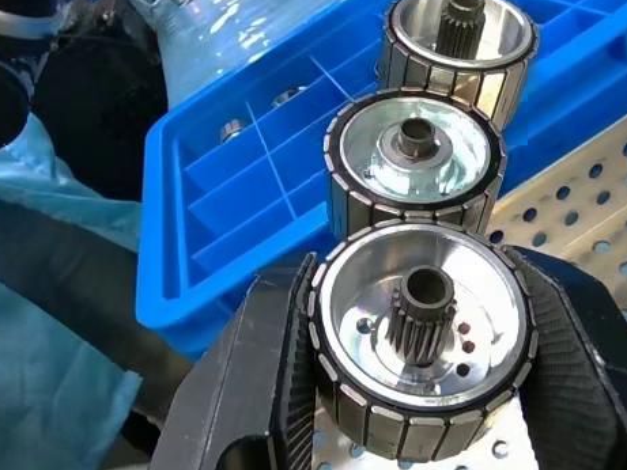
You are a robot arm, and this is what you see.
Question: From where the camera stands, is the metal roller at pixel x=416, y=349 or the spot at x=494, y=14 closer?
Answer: the metal roller at pixel x=416, y=349

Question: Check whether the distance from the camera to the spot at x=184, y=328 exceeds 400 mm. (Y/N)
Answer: N

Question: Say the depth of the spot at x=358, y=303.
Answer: 89 mm

